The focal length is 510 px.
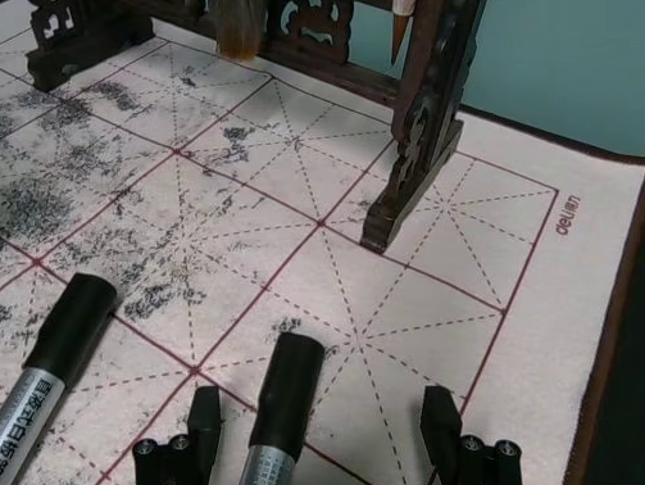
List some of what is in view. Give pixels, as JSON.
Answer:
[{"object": "water-based marker", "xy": [282, 389]}]

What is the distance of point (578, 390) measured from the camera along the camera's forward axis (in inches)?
8.20

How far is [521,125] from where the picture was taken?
0.330 meters

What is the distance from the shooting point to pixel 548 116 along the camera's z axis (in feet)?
1.074

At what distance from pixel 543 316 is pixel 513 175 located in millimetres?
97

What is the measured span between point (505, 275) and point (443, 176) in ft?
0.239

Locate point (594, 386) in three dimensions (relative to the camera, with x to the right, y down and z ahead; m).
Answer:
(0.109, 0.058, 0.207)

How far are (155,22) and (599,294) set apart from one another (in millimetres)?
359

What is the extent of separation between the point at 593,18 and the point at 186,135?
0.240 meters

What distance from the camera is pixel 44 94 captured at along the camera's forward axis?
1.059 ft

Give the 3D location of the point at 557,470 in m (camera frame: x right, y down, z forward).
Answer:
(0.085, 0.083, 0.187)

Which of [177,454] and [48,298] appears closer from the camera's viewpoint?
[177,454]

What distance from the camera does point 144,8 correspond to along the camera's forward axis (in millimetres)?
294

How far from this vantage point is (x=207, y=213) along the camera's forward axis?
0.260m

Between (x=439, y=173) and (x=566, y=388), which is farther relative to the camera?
(x=439, y=173)

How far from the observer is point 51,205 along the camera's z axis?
0.257 meters

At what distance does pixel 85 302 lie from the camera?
0.661ft
